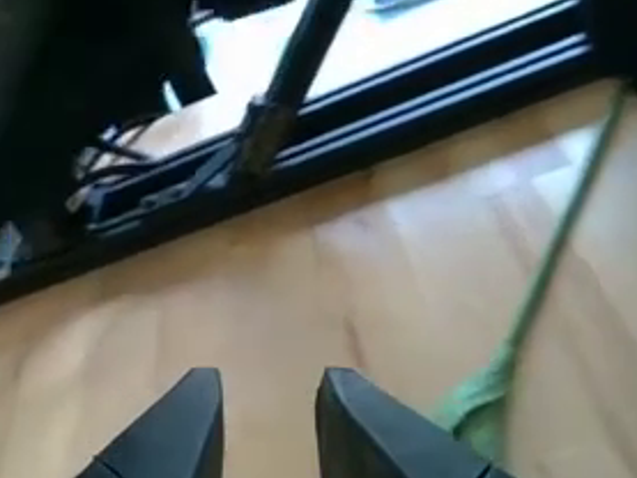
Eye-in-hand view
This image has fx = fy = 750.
For this photo, is the point at column 534, row 33 or the point at column 270, row 299 closer to the camera? -> point at column 270, row 299
For this photo, is the point at column 35, row 116 or the point at column 543, row 26 closer to the camera? -> point at column 35, row 116
For this photo, is the point at column 585, row 290 or the point at column 626, row 86 closer to the camera? -> point at column 585, row 290
How far is the point at column 585, row 364 from where the picture was taken? In centimetres, please. Number only. -> 30.9
The point at column 534, row 33 to the point at column 585, row 290, how far? In centimetres, please. Number only. -> 20.5
Using depth, how far is the point at column 543, row 26 from the point at column 270, row 299? In centimetres, please. Number only. -> 23.9
